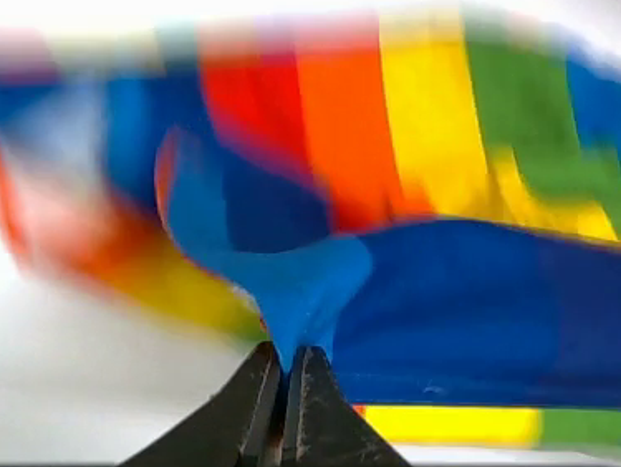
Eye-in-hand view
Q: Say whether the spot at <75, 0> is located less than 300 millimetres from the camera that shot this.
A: no
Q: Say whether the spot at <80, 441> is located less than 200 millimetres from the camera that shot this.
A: no
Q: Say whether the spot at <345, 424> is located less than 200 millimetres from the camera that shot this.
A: yes
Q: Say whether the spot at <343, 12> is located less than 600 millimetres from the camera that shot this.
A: yes
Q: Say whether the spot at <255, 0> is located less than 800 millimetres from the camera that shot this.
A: yes
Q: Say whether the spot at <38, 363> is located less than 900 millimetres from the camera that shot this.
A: yes
